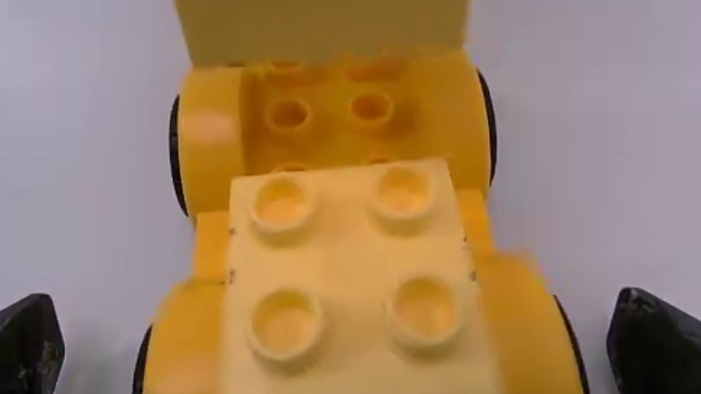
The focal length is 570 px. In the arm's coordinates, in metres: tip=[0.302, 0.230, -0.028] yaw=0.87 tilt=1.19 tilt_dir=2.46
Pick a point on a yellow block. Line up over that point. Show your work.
Yellow block: at (367, 371)
Spot straight below the gripper: (336, 324)
Gap right in the picture ≈ 0.004 m
Gap up in the picture ≈ -0.016 m
Picture right, in the arm's axes = (cos(yaw), sin(yaw)) = (cos(0.87), sin(0.87)) = (0.645, 0.764)
Picture up, in the arm's axes = (-sin(yaw), cos(yaw)) = (-0.764, 0.645)
Move = gap right × picture right + gap up × picture up = 0.004 × (0.645, 0.764) + (-0.016) × (-0.764, 0.645) = (0.015, -0.007) m
Goal = tip + move = (0.302, 0.230) + (0.015, -0.007) = (0.317, 0.223) m
Distance to move = √(0.015² + (-0.007)²) = 0.017 m
Lined up before the move (within 0.02 m)? 0.017 < 0.02, so yes
